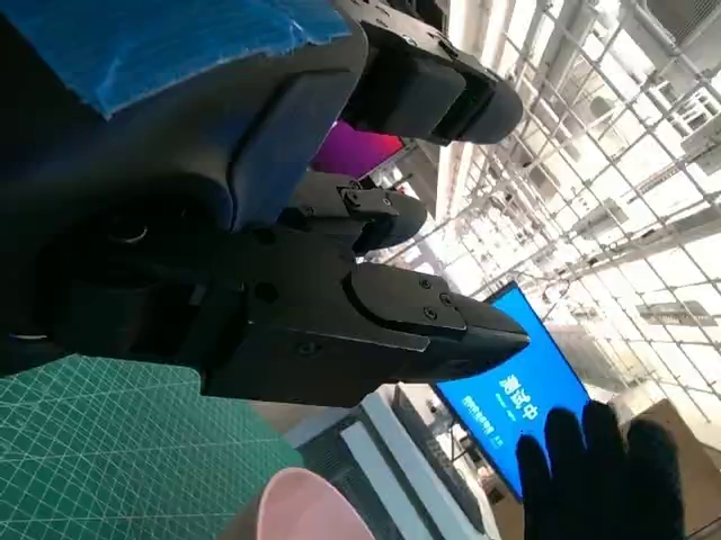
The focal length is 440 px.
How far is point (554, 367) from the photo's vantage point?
1212 mm

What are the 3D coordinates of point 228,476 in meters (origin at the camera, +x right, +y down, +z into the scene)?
(-0.118, 0.184, 0.395)

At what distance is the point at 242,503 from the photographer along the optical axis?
390 mm

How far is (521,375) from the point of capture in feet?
3.978

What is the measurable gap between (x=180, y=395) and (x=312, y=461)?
826 mm

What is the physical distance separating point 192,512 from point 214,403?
135 millimetres

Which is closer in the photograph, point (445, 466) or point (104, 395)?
point (104, 395)

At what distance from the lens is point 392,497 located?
1050 millimetres

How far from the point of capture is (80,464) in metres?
0.264

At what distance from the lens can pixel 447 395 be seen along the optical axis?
121.1 centimetres

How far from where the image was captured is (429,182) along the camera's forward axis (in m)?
4.936

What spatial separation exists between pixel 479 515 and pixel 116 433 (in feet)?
3.798

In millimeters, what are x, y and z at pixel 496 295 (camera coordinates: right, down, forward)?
(372, 61, 1199)

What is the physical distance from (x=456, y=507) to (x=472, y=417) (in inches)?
9.30

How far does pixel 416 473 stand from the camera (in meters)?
1.058

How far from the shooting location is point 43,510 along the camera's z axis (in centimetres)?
22.8

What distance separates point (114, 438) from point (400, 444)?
88.3 cm

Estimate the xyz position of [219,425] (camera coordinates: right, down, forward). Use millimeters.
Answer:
(-138, 151, 434)

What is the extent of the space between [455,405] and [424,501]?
0.881 ft

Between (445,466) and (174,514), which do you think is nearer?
(174,514)
